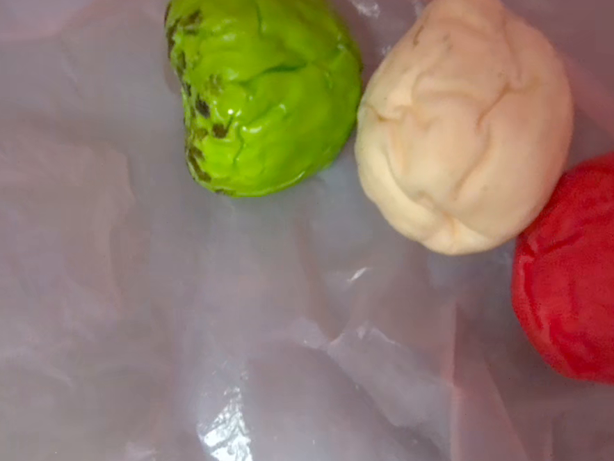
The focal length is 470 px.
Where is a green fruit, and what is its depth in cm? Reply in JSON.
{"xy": [263, 77], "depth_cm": 15.5}
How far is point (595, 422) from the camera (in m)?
0.167
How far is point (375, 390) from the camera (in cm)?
17.8
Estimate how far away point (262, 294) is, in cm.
18.9
